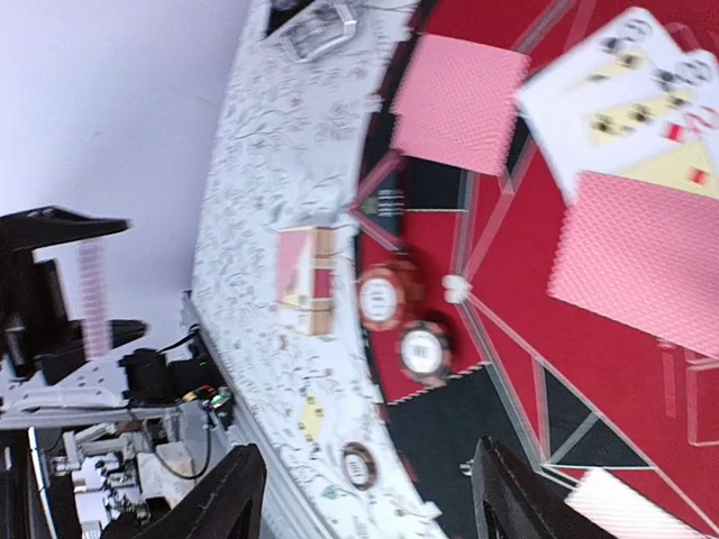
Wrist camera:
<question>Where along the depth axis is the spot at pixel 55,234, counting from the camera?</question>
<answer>The spot at pixel 55,234 lies at roughly 0.169 m from the camera.</answer>
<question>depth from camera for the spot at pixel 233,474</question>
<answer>Measured from the camera, the spot at pixel 233,474 is 0.075 m away.</answer>
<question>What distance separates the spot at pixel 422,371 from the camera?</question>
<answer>The camera's distance to the spot at pixel 422,371 comes out to 0.223 m.</answer>
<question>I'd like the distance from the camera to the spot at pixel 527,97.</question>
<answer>The camera is separated from the spot at pixel 527,97 by 0.178 m.</answer>
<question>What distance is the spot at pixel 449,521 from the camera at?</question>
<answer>The spot at pixel 449,521 has a depth from the camera of 0.212 m.</answer>
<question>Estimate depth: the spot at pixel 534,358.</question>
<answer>Measured from the camera, the spot at pixel 534,358 is 0.178 m away.</answer>
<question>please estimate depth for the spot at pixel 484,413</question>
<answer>The photo places the spot at pixel 484,413 at a depth of 0.199 m.</answer>
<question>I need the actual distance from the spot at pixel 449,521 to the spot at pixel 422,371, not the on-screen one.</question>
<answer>As the crow flies, the spot at pixel 449,521 to the spot at pixel 422,371 is 0.109 m.</answer>
